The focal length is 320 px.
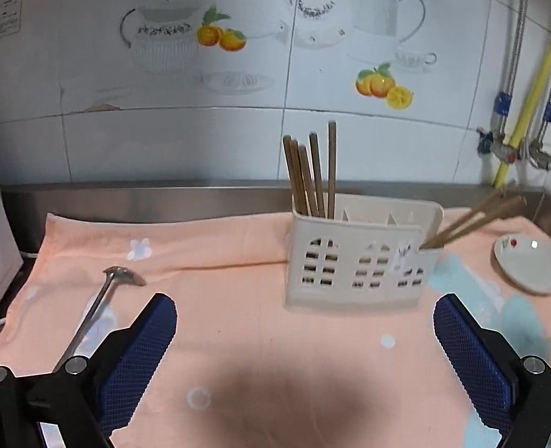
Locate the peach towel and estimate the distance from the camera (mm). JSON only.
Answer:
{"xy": [250, 365], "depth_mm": 332}

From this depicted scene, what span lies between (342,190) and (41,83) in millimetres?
490

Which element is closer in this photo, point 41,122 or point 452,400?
point 452,400

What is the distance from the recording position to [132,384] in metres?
0.078

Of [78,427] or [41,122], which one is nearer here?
[78,427]

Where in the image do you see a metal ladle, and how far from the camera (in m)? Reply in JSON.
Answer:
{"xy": [94, 313], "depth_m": 0.350}

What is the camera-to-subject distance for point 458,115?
1.515 ft

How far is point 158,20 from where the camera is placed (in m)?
0.332

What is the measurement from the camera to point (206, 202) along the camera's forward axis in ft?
1.487

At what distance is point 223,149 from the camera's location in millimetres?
445

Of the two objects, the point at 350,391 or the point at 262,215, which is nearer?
the point at 350,391

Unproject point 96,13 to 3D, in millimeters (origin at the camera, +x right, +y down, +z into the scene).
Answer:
(-246, -270, 308)

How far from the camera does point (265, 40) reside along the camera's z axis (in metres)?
0.371

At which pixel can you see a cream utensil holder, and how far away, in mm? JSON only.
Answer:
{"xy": [362, 258], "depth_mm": 359}

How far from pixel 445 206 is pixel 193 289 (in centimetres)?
45.1

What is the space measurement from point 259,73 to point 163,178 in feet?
0.667

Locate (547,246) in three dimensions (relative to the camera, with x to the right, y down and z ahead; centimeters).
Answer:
(56.3, 5.7, 49.3)

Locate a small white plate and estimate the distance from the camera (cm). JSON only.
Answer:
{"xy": [531, 263], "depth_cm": 48.9}

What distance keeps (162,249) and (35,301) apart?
0.687ft

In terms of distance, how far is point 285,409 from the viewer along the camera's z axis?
0.943 ft

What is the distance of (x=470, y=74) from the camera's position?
423 millimetres
